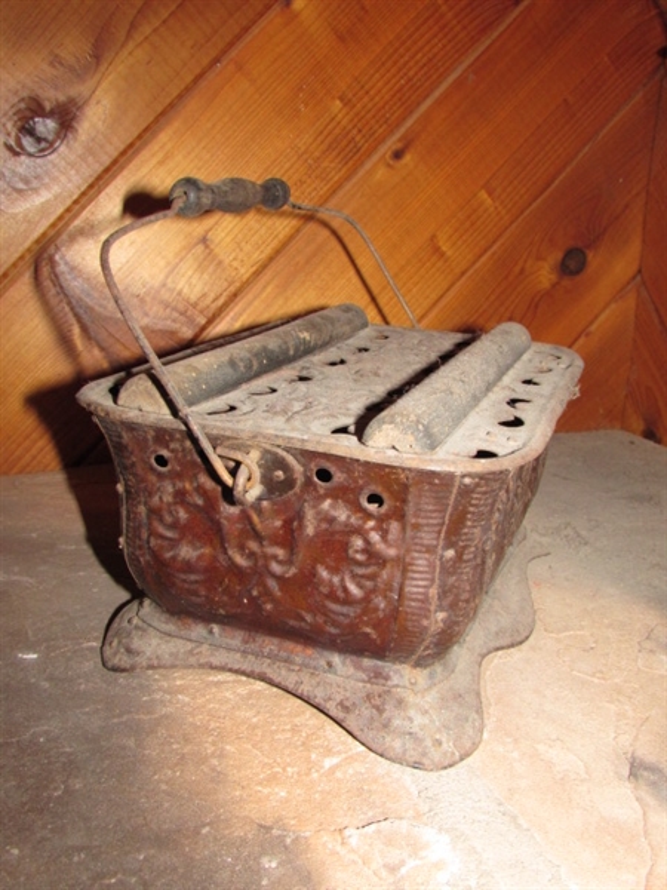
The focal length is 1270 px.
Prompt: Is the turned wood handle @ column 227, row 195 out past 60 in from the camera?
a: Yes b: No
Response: b

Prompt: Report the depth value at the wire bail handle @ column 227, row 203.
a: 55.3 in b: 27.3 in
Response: b

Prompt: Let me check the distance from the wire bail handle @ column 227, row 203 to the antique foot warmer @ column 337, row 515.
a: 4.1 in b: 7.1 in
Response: b

